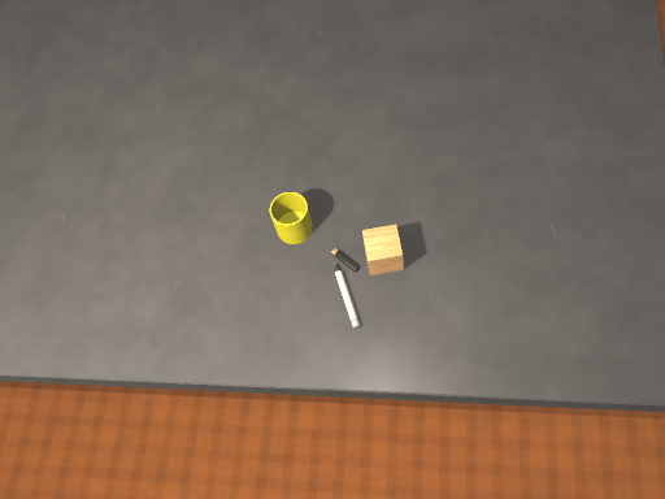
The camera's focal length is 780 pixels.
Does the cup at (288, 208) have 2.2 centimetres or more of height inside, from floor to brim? yes
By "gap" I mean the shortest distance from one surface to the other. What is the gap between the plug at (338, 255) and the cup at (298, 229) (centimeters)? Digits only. 3.9
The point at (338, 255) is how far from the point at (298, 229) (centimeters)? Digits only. 6.3
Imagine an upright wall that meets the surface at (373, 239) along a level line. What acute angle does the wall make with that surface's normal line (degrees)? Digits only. 0
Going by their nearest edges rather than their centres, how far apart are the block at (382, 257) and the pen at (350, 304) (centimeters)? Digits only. 3.3
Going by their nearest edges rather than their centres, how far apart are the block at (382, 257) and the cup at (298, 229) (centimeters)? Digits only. 7.4
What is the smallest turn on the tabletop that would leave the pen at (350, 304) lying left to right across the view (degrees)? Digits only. 73
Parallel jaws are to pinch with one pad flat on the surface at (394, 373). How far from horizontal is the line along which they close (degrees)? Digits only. 90
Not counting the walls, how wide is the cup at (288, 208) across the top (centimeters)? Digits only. 4.5
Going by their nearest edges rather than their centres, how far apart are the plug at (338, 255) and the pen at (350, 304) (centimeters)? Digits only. 0.6
